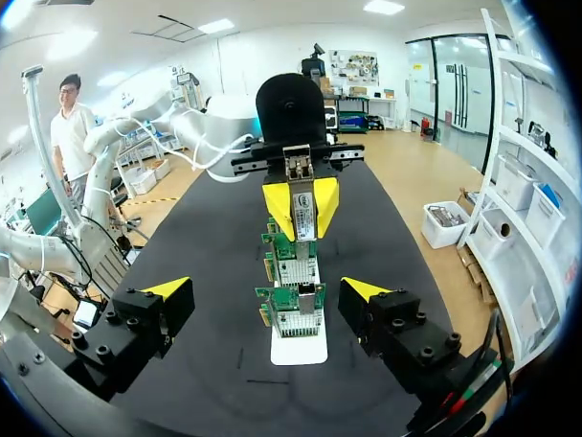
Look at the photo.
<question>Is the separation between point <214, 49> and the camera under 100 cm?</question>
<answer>Nope.</answer>
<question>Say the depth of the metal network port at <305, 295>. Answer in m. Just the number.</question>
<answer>0.163</answer>
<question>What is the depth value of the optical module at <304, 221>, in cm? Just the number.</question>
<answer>12.0</answer>
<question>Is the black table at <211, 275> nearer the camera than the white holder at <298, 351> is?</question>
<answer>Nope.</answer>
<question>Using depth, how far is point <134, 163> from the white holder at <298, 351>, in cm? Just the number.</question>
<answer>520.9</answer>
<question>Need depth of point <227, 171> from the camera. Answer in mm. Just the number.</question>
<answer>361</answer>
